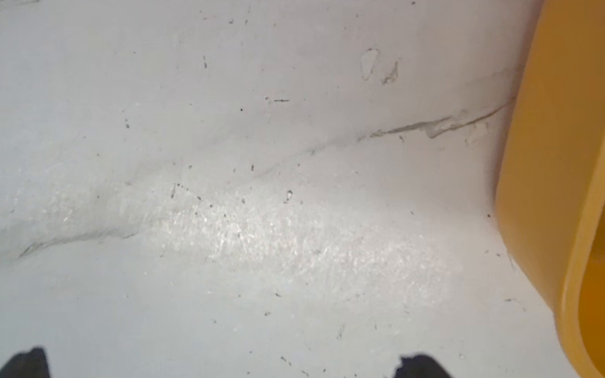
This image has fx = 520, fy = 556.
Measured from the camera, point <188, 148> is 20.9 centimetres away.
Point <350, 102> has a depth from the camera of 21.3 centimetres.
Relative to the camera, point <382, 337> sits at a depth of 26.4 centimetres.
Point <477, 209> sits 24.5 centimetres from the camera.
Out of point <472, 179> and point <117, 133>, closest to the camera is point <117, 133>.
